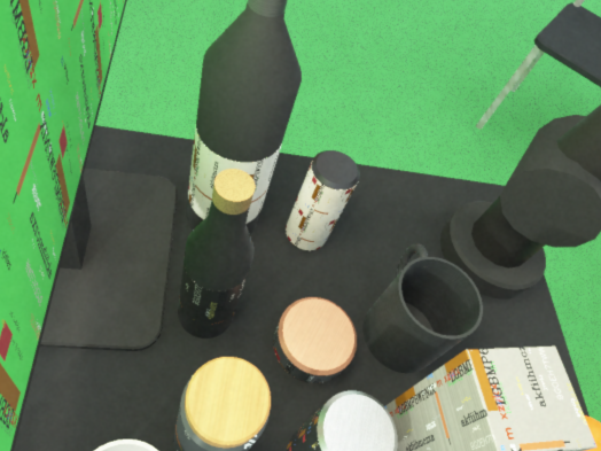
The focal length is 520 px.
farther-by the can at <343, 441> vs the monitor at <17, 184>:
130 mm
the surface at <118, 342> camera depth:
515 mm
the bottle at <244, 99> depth (from camera):
424 mm
measured depth of the mug at <430, 303>:
606 mm
the surface at <109, 195> z-depth:
602 mm
the surface at <257, 137> range from camera:
463 mm
